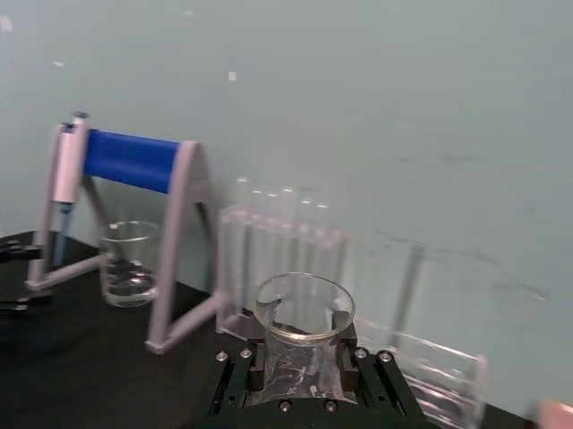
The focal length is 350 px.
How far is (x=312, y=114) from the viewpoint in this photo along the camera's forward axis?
17.33 inches

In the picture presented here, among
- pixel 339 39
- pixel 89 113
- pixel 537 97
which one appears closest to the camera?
pixel 537 97

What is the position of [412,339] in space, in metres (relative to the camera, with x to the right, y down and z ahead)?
(0.158, 0.154, 0.434)

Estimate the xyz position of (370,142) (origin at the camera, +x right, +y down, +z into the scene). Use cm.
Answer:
(10.1, -8.5, 41.3)

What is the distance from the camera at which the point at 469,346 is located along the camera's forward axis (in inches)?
16.13

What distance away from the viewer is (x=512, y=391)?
0.398 m

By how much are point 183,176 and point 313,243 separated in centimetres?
18.0

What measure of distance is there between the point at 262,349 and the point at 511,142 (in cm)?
33.2

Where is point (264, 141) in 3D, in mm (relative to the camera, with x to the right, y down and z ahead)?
(-27, -100, 485)

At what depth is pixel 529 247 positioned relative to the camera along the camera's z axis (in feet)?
1.171

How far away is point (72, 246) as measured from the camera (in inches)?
29.36

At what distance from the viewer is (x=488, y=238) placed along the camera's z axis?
0.374 metres

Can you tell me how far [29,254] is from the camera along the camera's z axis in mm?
426

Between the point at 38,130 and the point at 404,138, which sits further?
the point at 38,130

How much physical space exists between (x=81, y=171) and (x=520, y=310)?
1.979 feet

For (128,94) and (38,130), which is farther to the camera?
(38,130)

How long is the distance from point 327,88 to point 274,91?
0.074 m

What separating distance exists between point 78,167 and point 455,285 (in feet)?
1.766

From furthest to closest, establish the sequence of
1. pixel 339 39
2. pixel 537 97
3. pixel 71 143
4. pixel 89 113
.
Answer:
pixel 89 113 > pixel 71 143 > pixel 339 39 > pixel 537 97

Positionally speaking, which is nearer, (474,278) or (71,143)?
(474,278)

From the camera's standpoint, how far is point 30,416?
357mm

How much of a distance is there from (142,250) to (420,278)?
0.396 meters

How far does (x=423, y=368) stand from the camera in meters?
0.425
